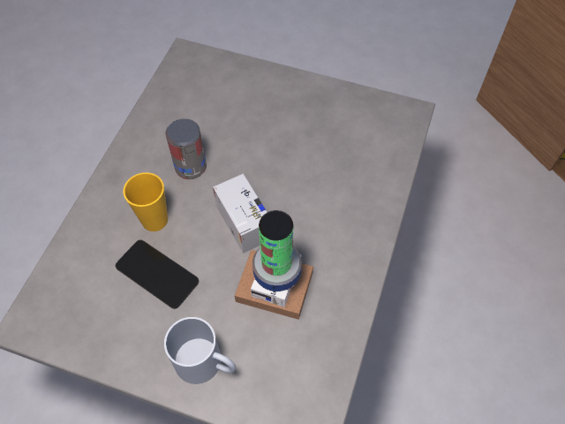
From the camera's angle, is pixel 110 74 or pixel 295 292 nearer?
pixel 295 292

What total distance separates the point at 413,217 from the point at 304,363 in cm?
97.3

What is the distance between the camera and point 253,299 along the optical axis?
3.537 feet

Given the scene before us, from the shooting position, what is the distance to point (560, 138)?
188.7 cm

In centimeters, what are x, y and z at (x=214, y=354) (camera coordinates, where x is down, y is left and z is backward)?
(22.8, 10.9, -96.8)

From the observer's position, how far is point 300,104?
1.349m

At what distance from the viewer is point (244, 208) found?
1.125 meters

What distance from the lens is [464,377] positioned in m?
1.653

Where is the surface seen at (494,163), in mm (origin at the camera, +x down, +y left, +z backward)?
(-160, -708, -2018)

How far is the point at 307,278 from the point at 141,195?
35.6 centimetres

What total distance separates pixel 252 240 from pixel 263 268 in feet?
0.408

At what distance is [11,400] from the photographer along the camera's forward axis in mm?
1624

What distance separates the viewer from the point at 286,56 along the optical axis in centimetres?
227.3

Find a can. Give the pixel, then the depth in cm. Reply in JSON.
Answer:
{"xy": [276, 242], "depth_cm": 91.6}

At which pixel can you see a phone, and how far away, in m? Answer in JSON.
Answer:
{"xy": [157, 274], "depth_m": 1.128}

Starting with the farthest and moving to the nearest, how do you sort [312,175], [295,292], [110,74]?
[110,74], [312,175], [295,292]

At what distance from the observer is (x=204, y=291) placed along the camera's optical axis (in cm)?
111.8

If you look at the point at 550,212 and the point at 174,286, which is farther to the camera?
the point at 550,212

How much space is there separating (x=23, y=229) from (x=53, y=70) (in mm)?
674
